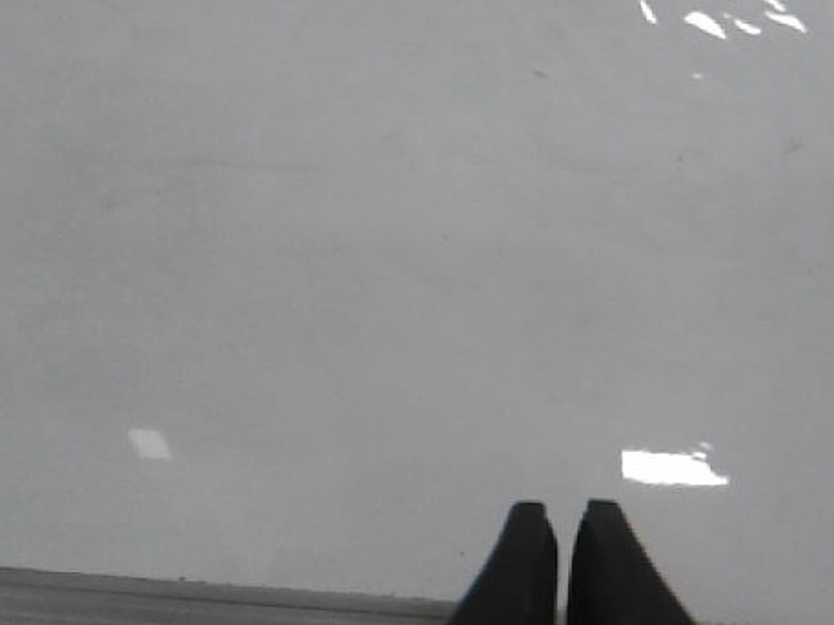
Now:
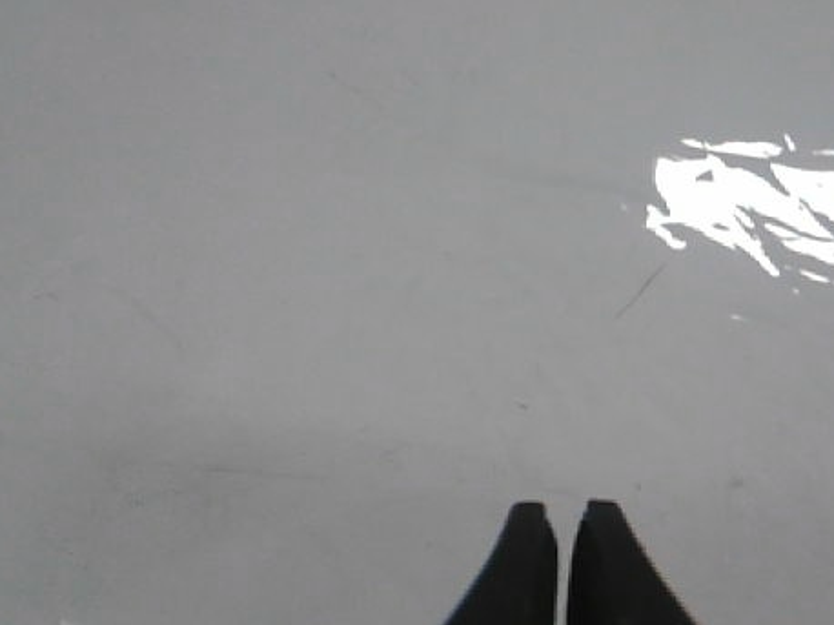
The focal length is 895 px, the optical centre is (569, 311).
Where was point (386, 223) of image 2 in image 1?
out of view
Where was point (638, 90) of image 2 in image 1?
out of view
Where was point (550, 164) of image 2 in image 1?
out of view
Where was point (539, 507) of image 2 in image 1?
on the gripper
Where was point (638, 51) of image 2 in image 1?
out of view
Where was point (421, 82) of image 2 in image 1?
out of view
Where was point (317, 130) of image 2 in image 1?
out of view
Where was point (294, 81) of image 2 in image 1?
out of view
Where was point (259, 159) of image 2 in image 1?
out of view
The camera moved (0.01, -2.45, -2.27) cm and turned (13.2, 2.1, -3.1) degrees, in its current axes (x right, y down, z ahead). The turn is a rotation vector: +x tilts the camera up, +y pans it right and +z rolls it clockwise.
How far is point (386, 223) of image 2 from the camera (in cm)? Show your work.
Match in image 1: out of view, so can't triangulate
Depth by eye ≈ 19.4 cm
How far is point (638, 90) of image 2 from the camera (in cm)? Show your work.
Match in image 1: out of view, so can't triangulate
Depth by eye ≈ 20.3 cm
